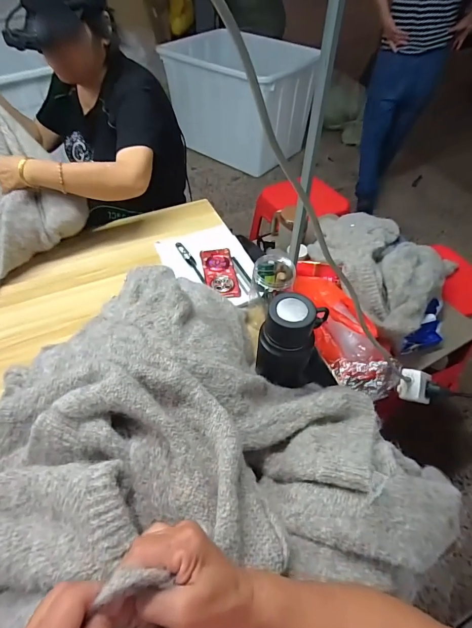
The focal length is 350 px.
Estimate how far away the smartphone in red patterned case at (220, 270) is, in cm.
84.3
